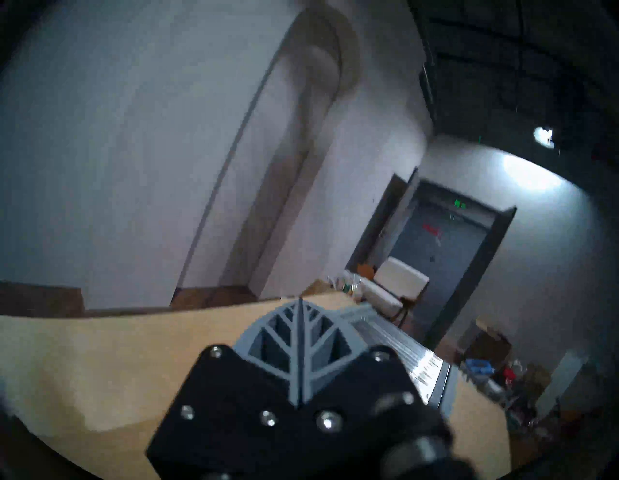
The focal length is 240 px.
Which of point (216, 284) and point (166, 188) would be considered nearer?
point (166, 188)

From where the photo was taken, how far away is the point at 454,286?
4.996 m

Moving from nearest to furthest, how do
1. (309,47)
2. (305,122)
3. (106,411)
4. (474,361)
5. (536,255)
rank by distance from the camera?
(106,411), (309,47), (305,122), (474,361), (536,255)

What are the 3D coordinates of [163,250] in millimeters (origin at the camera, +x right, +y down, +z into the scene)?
(-786, 66, 1260)

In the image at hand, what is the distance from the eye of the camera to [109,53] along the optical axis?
2.543 ft

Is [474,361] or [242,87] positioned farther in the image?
[474,361]

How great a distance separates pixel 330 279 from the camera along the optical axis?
2.118 metres

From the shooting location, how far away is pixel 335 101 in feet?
6.167

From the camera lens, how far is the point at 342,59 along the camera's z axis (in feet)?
5.677

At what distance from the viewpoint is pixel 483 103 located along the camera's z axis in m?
3.601

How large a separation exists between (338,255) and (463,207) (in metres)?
3.777

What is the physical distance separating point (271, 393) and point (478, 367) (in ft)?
10.108

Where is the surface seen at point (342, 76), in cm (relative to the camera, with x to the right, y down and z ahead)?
(32.3, -133.8, 181.7)

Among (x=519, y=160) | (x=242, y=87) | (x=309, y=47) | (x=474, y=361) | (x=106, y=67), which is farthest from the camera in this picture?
(x=519, y=160)

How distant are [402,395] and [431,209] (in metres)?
6.410

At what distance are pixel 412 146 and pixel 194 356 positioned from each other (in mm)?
4058

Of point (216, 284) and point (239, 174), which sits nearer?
point (239, 174)

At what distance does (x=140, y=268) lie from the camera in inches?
47.47

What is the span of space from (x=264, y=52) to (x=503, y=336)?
13.052 feet

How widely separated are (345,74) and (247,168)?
1.133 metres

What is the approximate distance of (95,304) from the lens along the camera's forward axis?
3.582 ft

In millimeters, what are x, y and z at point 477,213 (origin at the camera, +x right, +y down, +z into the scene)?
(3886, -566, 4856)

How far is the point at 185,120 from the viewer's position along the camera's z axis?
40.85 inches
